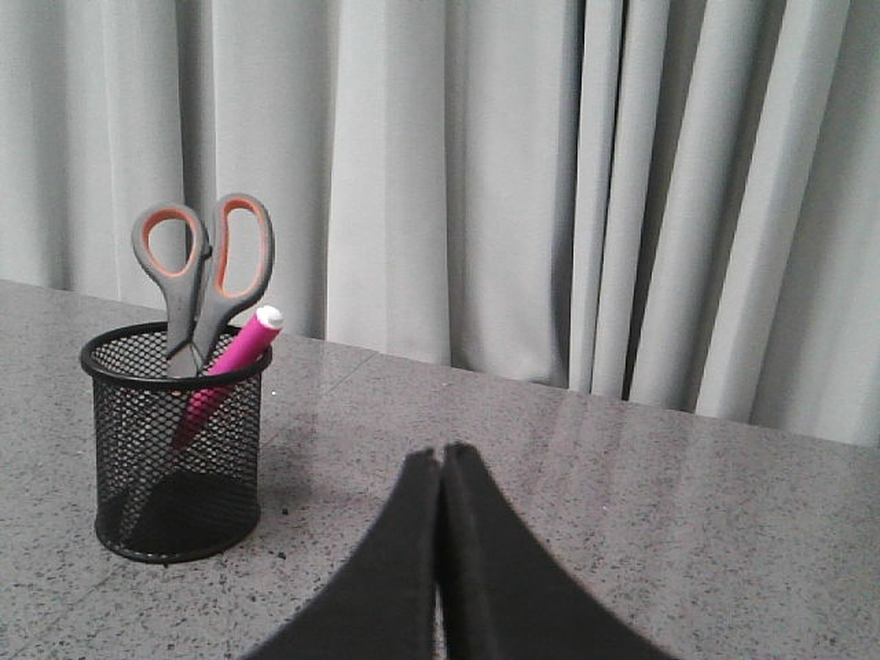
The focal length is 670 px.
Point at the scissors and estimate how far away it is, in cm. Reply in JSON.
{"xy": [197, 323], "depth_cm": 37.4}
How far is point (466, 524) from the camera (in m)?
0.086
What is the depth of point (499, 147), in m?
0.615
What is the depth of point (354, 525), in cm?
37.7
